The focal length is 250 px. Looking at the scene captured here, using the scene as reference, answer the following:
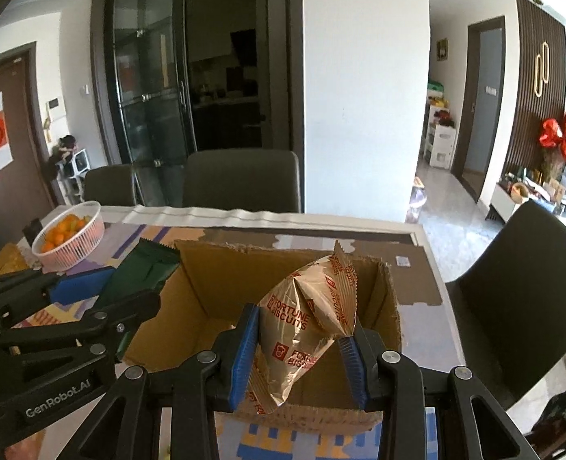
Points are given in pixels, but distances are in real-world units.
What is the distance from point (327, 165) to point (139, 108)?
1405 millimetres

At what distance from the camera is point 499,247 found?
48.5cm

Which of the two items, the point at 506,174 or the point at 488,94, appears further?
the point at 488,94

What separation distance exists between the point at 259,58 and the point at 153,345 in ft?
5.09

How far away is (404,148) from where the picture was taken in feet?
3.71

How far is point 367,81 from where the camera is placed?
98.7cm

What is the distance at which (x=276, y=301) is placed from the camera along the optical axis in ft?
0.33

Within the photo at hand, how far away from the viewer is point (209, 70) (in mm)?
3004

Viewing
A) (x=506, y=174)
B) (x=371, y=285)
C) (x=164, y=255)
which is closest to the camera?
(x=164, y=255)

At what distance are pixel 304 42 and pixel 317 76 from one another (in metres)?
0.19

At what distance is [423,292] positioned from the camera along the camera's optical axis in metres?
0.37

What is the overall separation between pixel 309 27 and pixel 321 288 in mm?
1259

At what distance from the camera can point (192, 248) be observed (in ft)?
0.88

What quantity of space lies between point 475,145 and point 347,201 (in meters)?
2.55

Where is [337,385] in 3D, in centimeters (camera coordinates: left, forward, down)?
(-6.3, 25.3, 18.6)

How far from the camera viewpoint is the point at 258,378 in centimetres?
9.6

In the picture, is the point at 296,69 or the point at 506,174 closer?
the point at 296,69

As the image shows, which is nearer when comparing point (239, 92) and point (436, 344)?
point (436, 344)

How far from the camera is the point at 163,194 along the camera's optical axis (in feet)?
6.04

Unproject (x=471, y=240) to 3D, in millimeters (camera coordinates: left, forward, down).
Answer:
(-1544, 1635, 66)

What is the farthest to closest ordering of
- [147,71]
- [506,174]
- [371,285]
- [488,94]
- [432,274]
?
[488,94] → [506,174] → [147,71] → [432,274] → [371,285]

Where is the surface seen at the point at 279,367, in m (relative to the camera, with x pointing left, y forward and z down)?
(0.002, 0.091, 0.055)

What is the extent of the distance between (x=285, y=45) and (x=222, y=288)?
131.0 cm
